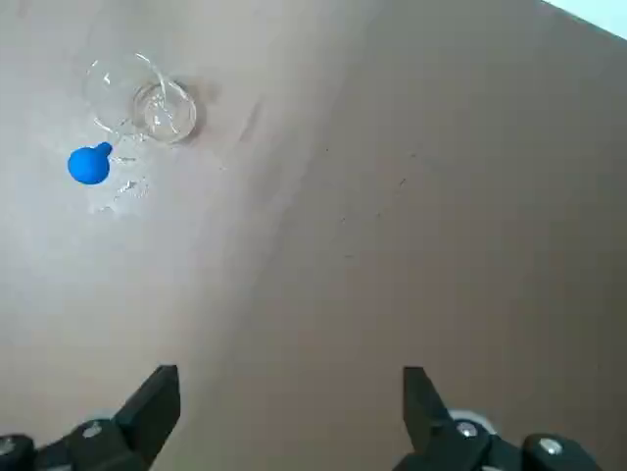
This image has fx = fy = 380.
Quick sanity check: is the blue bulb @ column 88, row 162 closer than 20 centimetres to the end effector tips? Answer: No.
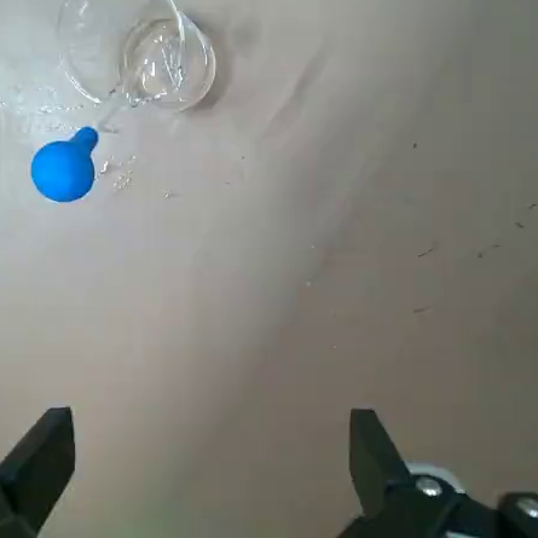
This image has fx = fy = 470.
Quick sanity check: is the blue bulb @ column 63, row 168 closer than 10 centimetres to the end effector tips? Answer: No.
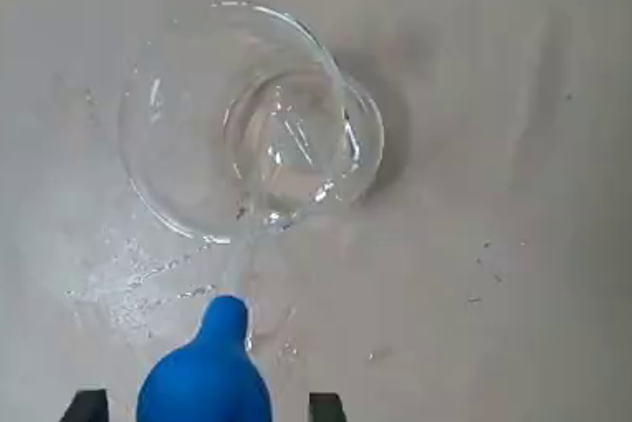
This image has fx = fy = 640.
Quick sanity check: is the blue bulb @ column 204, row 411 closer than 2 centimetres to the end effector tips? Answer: Yes.
